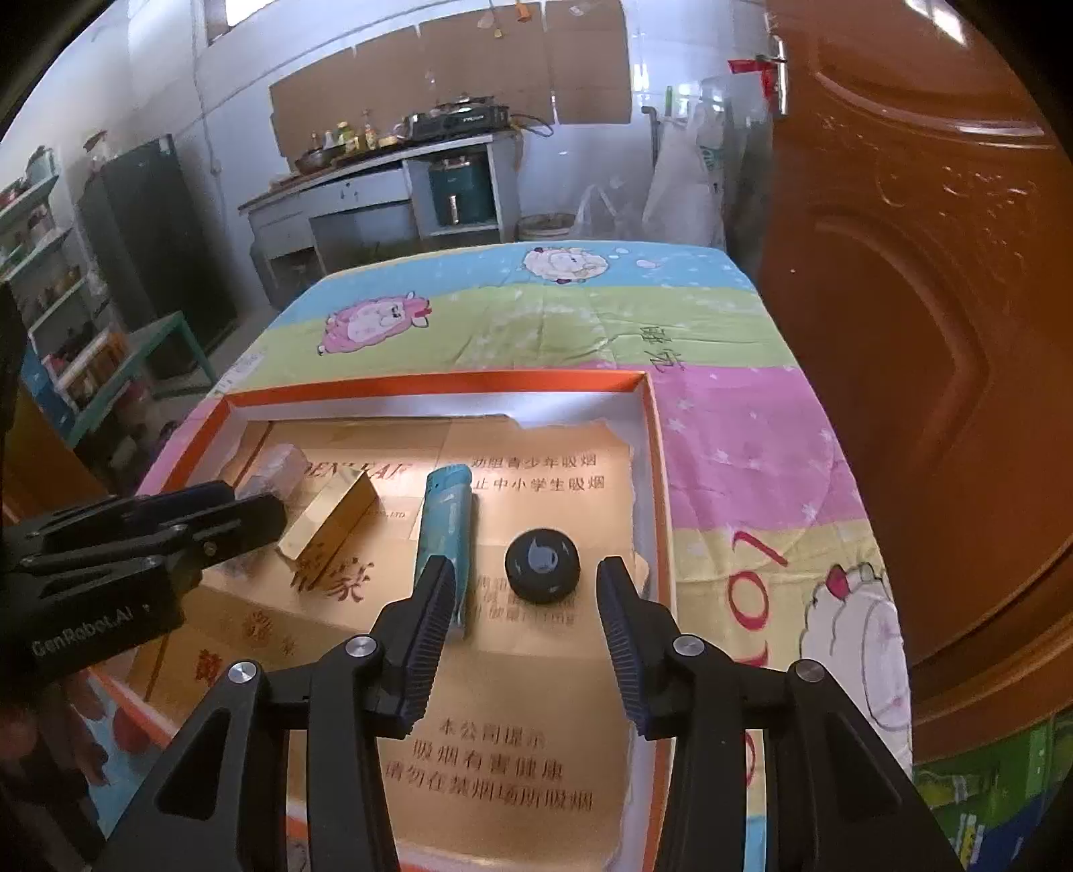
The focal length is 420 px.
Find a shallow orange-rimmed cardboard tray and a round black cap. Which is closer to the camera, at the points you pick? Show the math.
Shallow orange-rimmed cardboard tray: at (527, 770), depth ~ 11.7 cm
Round black cap: at (542, 561), depth ~ 15.7 cm
Comparison: 11.7 < 15.7
Closer: shallow orange-rimmed cardboard tray
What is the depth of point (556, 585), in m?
0.152
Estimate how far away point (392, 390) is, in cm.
23.2
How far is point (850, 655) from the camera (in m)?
0.124
